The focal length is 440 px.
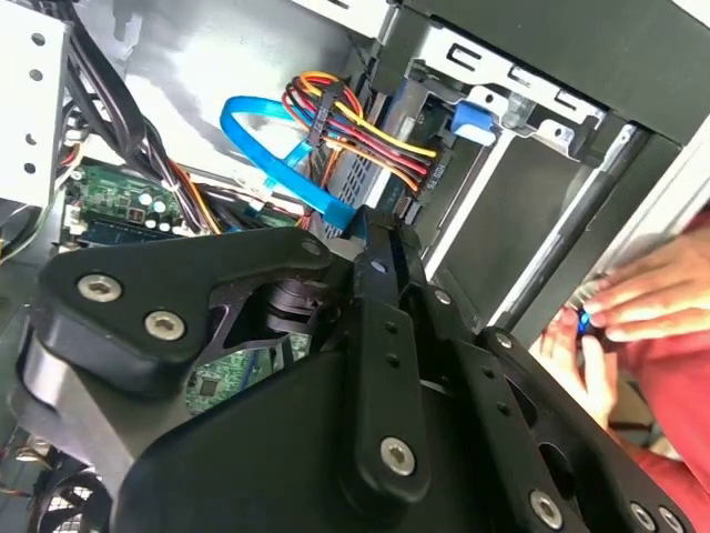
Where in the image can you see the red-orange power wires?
[366,127]

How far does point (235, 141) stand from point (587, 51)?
0.416 ft

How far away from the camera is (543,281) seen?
20.3 centimetres

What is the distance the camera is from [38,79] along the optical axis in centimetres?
12.9

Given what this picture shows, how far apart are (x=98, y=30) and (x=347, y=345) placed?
0.705 ft

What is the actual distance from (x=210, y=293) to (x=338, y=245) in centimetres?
5.5

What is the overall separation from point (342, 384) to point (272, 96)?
0.263 meters

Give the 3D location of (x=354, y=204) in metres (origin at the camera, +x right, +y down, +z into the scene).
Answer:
(0.001, -0.028, 0.210)

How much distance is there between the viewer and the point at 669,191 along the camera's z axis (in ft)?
1.366

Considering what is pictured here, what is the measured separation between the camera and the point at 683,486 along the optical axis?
59.2 cm

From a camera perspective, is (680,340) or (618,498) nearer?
(618,498)

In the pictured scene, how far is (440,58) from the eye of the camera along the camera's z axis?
14.4 cm

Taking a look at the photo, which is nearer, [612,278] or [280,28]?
[280,28]

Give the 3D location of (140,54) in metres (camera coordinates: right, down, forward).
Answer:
(-0.132, -0.130, 0.270)

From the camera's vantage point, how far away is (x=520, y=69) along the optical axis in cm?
15.0

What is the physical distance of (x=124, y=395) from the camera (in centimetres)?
6.6

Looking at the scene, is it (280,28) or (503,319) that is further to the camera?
(280,28)

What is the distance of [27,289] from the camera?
0.302 metres
